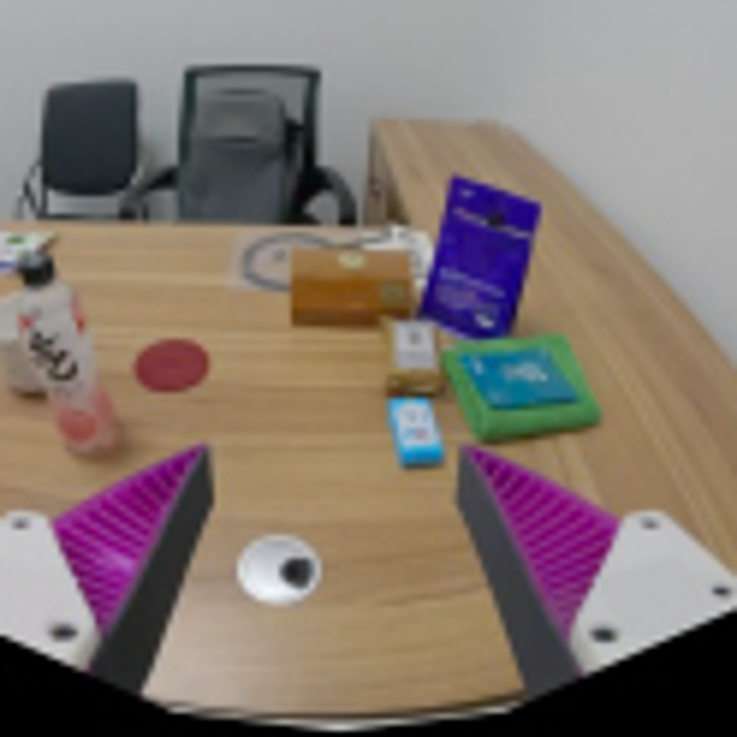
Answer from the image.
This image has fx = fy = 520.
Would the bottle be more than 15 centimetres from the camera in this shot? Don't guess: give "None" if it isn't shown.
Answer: Yes.
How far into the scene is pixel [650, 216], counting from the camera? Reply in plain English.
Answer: Pixel [650, 216] appears at a camera distance of 90.2 centimetres.
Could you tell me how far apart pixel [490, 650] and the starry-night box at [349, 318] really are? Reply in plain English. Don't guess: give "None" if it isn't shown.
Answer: None
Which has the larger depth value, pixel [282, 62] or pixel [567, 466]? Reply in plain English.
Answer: Seen from the camera, of pixel [282, 62] and pixel [567, 466] the further one is pixel [282, 62].
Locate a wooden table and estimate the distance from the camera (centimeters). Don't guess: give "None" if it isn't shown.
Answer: [347, 514], 45.6 centimetres
